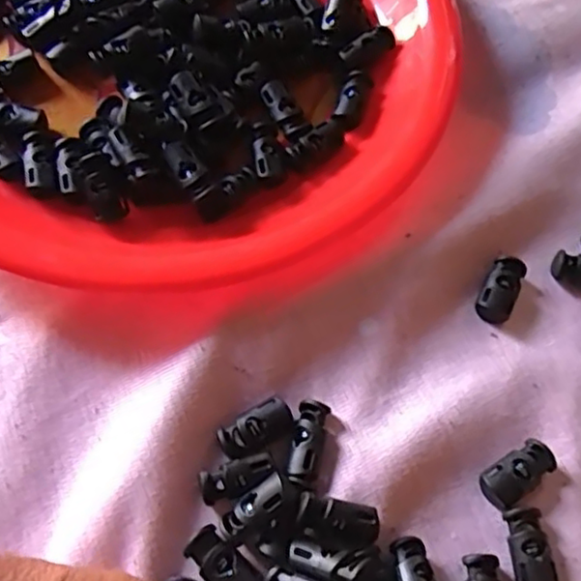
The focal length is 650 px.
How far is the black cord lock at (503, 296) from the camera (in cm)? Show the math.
Opposite edges: (514, 256), (487, 324)
True size: about 3.0 cm
Size in the image = sqrt((514 - 487)^2 + (324 - 256)^2) = 73 px
Distance from the camera = focal length * true size / size in the image = 650 * 3.0 / 73 = 26.7 cm
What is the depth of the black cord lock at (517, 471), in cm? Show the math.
Opposite edges: (488, 502), (546, 446)
True size: about 2.9 cm
Size in the image = sqrt((546 - 488)^2 + (502 - 446)^2) = 81 px
Distance from the camera = focal length * true size / size in the image = 650 * 2.9 / 81 = 23.3 cm
